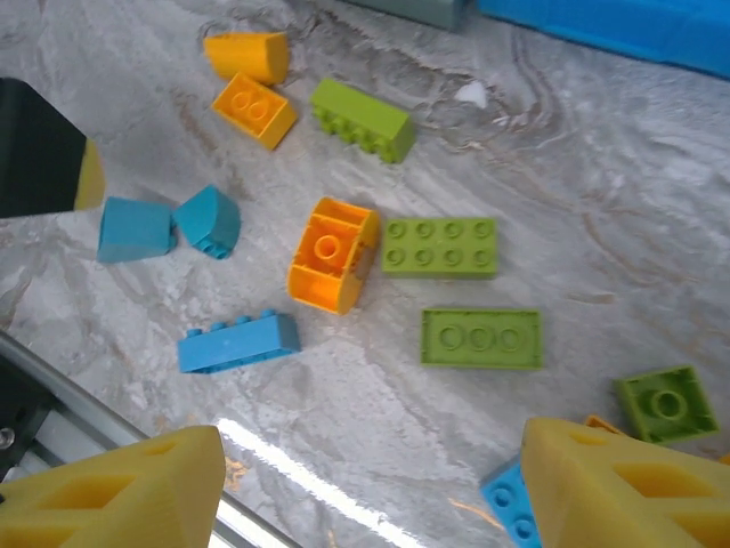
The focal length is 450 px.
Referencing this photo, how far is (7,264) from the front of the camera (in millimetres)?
338

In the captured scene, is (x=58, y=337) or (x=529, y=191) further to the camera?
(x=58, y=337)

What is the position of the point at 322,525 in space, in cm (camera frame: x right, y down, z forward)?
(-2.5, 14.0, 24.7)

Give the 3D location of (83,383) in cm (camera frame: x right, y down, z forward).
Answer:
(-19.3, 7.4, 30.1)

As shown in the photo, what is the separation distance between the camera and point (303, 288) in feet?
0.825

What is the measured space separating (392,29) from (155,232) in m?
0.217

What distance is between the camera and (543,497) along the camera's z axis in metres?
0.084

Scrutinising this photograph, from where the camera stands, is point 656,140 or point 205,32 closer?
point 656,140

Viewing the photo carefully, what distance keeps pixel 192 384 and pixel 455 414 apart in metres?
0.165

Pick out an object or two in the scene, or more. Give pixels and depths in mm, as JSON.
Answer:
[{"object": "orange brick", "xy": [332, 254], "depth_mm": 252}]

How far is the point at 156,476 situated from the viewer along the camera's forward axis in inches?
2.73

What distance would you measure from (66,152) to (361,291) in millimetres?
163

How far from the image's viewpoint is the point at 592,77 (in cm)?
27.5

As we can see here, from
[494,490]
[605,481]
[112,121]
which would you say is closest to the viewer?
[605,481]

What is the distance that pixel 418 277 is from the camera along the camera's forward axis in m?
0.265

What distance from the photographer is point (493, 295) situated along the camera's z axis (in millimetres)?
257

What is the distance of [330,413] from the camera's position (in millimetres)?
261

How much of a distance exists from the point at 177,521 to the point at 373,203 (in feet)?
0.760
